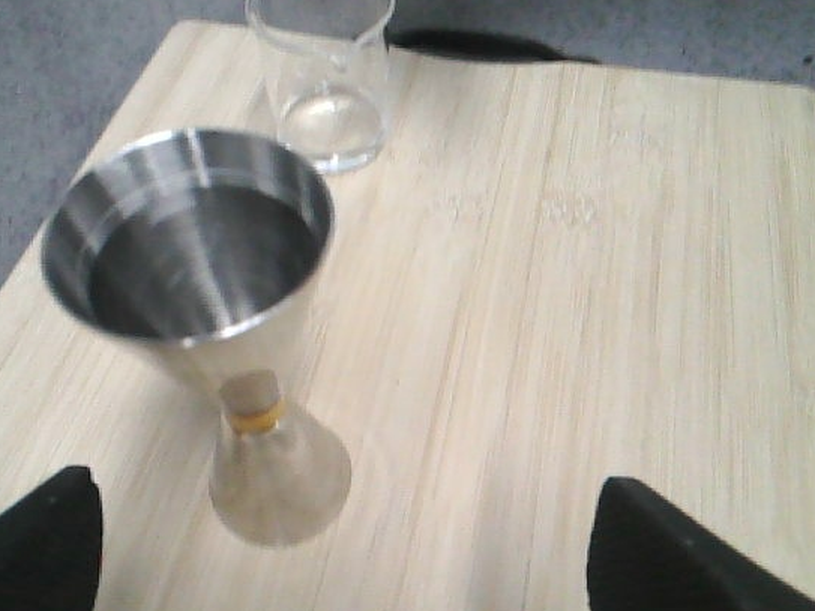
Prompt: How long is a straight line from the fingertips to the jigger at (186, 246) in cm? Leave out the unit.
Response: 5.9

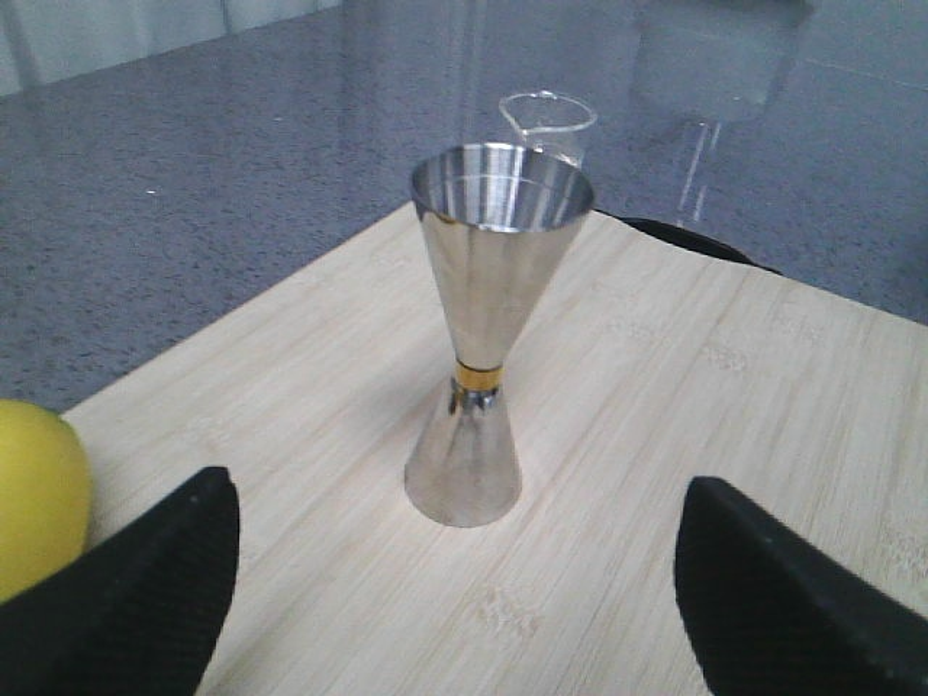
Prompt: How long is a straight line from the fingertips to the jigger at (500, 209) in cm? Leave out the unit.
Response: 10.2

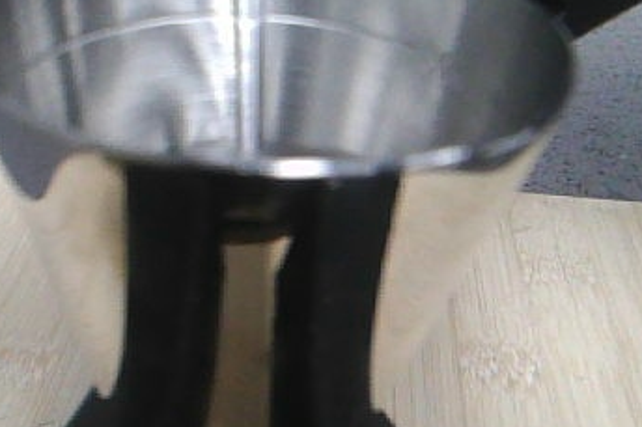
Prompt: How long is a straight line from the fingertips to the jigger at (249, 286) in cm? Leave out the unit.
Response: 6.0

